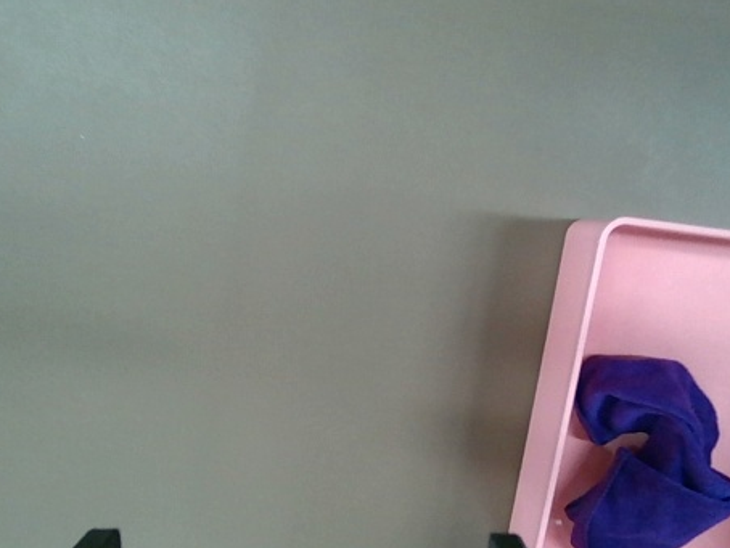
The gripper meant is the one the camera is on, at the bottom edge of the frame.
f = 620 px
Do you need to move left to be aligned with the cloth at (647, 471)?
Answer:
no
I need the distance between the fingertips and the pink bin at (542, 415). Report lengths in millimetres.
Answer:
349 mm
Tell me how much farther the gripper must advance to line up with the cloth at (647, 471). Report lengths in millimetres.
Answer:
292 mm
